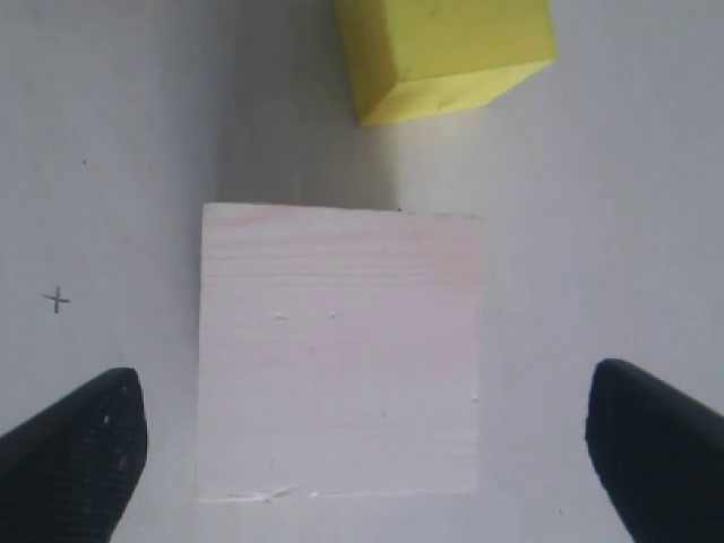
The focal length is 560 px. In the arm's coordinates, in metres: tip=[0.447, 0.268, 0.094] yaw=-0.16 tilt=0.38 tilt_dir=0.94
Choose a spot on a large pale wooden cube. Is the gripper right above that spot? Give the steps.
Large pale wooden cube: at (341, 345)
Going straight down, the gripper lands at: (336, 362)
Offset right in the image ≈ 0.001 m
Offset up in the image ≈ 0.005 m
Image right, in the arm's axes = (cos(yaw), sin(yaw)) = (cos(-0.16), sin(-0.16)) = (0.987, -0.159)
Image up, in the arm's axes = (-sin(yaw), cos(yaw)) = (0.159, 0.987)
Move = offset right × image right + offset up × image up = 0.001 × (0.987, -0.159) + 0.005 × (0.159, 0.987) = (0.002, 0.005) m
Target = tip + move = (0.447, 0.268) + (0.002, 0.005) = (0.449, 0.273) m
Length of the move = √(0.002² + 0.005²) = 0.005 m
Lined up (within 0.02 m)? 0.005 < 0.02, so yes
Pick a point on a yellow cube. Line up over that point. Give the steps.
Yellow cube: at (423, 57)
Going straight down, the gripper lands at: (336, 362)
Offset right in the image ≈ 0.030 m
Offset up in the image ≈ 0.097 m
Image right, in the arm's axes = (cos(yaw), sin(yaw)) = (cos(-0.16), sin(-0.16)) = (0.987, -0.159)
Image up, in the arm's axes = (-sin(yaw), cos(yaw)) = (0.159, 0.987)
Move = offset right × image right + offset up × image up = 0.030 × (0.987, -0.159) + 0.097 × (0.159, 0.987) = (0.045, 0.091) m
Target = tip + move = (0.447, 0.268) + (0.045, 0.091) = (0.492, 0.359) m
Length of the move = √(0.045² + 0.091²) = 0.102 m
Lined up before the move (within 0.02 m)? 0.102 ≥ 0.02, so no
